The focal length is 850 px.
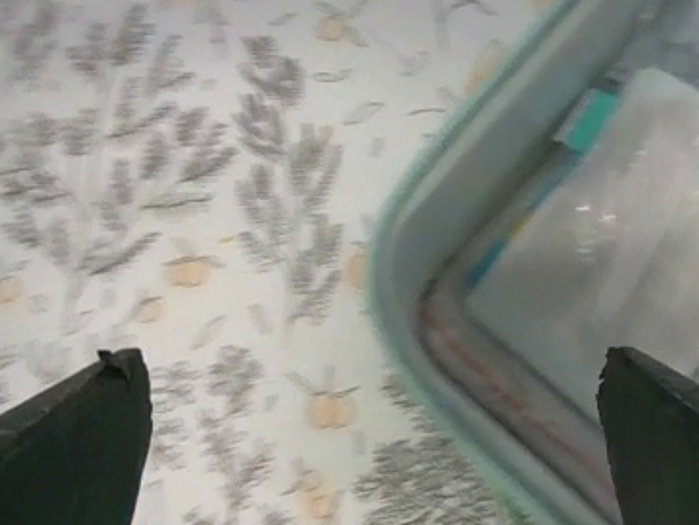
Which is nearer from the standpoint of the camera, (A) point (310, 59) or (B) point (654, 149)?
(B) point (654, 149)

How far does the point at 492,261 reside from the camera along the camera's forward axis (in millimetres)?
257

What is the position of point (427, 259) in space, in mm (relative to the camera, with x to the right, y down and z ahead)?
(23, -1, 246)

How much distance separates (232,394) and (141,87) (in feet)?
0.387

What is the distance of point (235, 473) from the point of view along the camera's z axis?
0.278m

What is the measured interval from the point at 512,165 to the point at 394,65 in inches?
2.77

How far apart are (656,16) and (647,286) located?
0.082 meters

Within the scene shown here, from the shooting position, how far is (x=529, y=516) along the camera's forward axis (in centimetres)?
25.5

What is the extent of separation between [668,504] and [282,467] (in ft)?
0.586

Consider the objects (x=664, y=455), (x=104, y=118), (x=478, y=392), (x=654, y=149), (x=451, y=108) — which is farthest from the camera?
(x=104, y=118)

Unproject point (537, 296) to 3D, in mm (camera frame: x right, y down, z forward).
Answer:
(56, 10, 252)

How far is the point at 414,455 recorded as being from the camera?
0.268 meters

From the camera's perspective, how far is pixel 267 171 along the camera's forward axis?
0.297 meters

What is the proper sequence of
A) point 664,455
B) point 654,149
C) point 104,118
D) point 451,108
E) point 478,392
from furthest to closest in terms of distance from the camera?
point 104,118 → point 451,108 → point 478,392 → point 654,149 → point 664,455

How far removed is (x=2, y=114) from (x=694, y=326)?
25.3cm

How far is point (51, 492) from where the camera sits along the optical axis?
10.6 centimetres

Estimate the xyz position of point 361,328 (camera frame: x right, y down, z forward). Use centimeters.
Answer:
(0.4, 2.2, 27.9)

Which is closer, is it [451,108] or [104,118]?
[451,108]

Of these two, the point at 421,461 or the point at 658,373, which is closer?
the point at 658,373

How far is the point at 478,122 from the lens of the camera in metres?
0.206

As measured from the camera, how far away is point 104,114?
1.026ft

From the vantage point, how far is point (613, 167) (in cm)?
24.0
